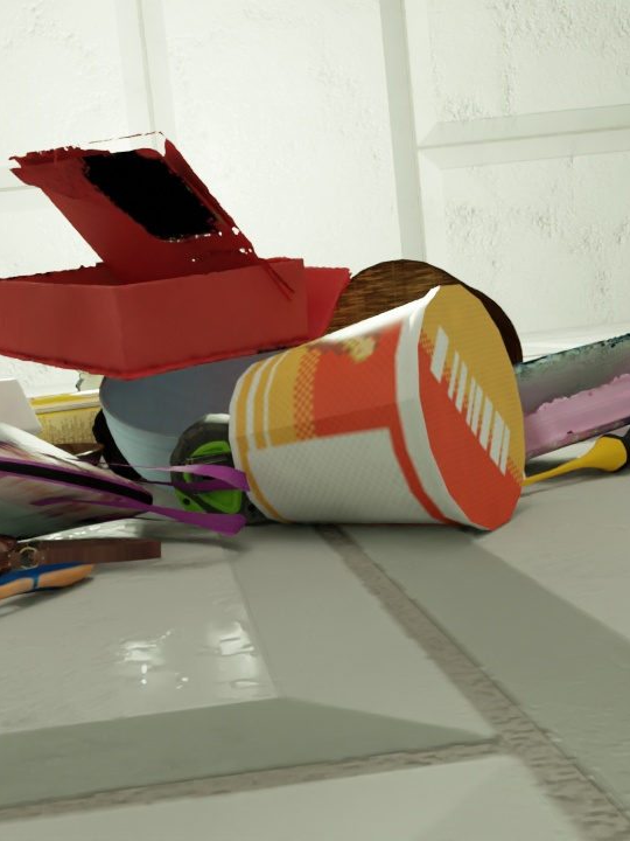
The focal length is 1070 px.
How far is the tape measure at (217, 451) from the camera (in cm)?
61.7
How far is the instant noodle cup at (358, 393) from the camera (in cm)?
57.4
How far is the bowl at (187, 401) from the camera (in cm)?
71.8
